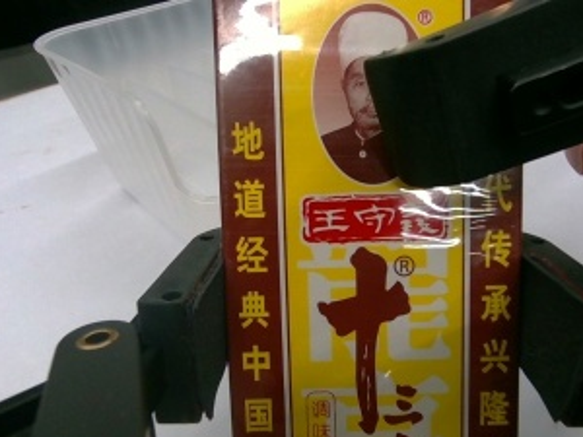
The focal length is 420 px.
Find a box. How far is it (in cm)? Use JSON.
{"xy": [370, 263], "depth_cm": 7.4}
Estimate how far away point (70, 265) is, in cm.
22.7
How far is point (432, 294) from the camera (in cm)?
7.5
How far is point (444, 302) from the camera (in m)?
0.075
